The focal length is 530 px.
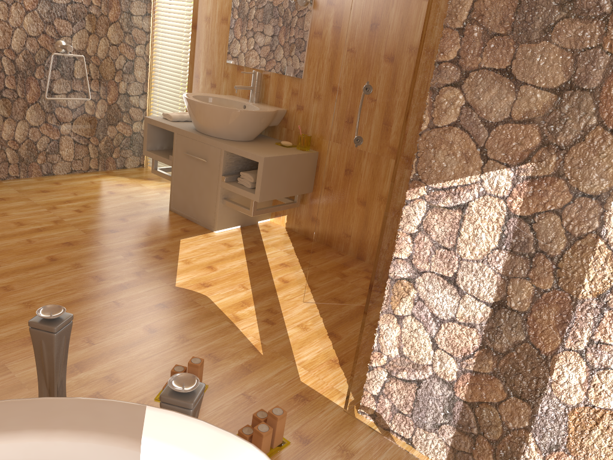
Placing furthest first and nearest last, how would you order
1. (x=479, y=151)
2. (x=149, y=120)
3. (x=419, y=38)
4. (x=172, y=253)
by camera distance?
1. (x=149, y=120)
2. (x=172, y=253)
3. (x=419, y=38)
4. (x=479, y=151)

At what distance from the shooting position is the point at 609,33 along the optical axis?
3.91 ft

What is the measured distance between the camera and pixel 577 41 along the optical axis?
4.05ft

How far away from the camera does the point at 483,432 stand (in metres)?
1.56

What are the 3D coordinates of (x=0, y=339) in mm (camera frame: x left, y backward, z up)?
(1150, -1994, -410)

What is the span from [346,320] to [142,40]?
2874 millimetres

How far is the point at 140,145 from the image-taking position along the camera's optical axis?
4405 millimetres

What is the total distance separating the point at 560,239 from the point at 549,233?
0.09ft

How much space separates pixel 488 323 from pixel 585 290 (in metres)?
0.28

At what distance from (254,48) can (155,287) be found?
71.3 inches

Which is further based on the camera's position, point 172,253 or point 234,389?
point 172,253

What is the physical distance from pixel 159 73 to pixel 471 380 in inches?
141

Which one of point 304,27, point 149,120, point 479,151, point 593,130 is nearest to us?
point 593,130

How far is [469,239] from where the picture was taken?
1486mm

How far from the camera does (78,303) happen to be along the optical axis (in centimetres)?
231

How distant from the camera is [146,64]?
166 inches

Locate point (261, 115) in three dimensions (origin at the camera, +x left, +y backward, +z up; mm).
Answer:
(270, -3213, 690)

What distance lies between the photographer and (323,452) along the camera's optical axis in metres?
1.69

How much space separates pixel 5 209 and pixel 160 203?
0.95 m

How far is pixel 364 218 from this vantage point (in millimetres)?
2475

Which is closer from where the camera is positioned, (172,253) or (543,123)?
(543,123)

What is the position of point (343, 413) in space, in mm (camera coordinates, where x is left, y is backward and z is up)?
(-131, -1884, -651)

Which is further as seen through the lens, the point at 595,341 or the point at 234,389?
the point at 234,389
